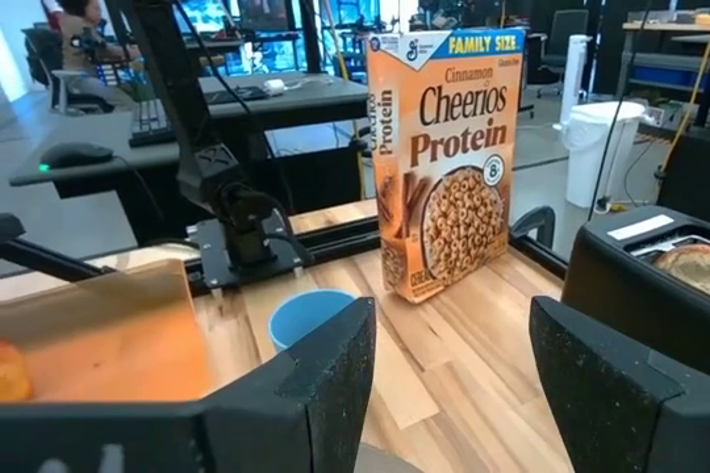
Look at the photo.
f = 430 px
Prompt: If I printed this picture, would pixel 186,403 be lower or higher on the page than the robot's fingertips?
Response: lower

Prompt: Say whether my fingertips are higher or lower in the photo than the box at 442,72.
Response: lower

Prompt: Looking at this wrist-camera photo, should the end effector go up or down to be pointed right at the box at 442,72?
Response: up

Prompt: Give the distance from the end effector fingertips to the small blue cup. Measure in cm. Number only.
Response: 29.3

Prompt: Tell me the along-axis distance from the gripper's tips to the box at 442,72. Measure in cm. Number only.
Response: 37.3

